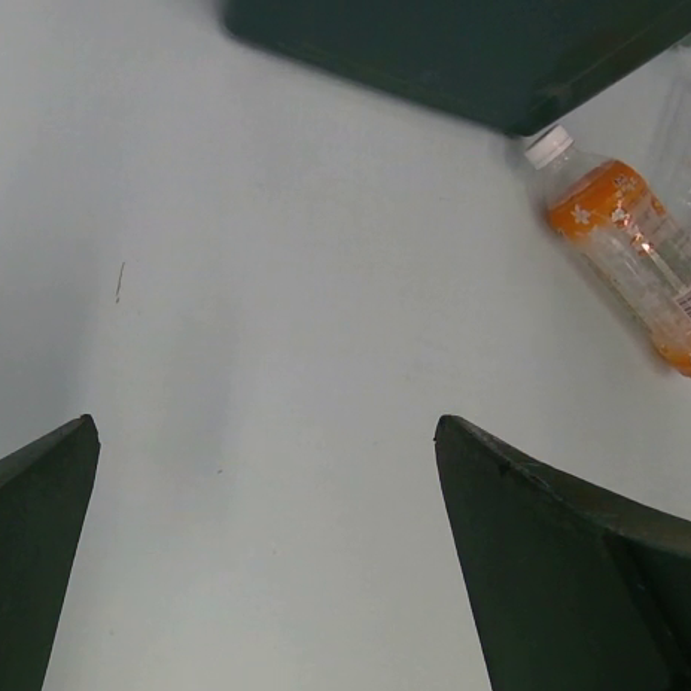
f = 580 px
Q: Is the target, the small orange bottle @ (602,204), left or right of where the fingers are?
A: right
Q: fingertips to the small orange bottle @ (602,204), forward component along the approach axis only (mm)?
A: 261 millimetres
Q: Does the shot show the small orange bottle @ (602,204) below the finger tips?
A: no
